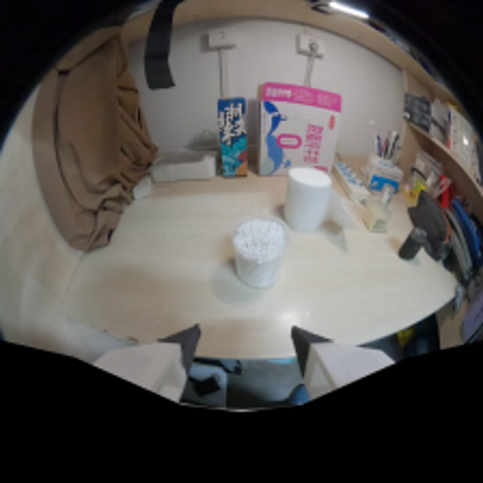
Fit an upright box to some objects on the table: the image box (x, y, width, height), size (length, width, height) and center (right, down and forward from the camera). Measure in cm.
- cotton swab container: [233, 216, 56, 73]; [7.3, 7.3, 7.8]; [2.6, 2.0, 27.5] cm

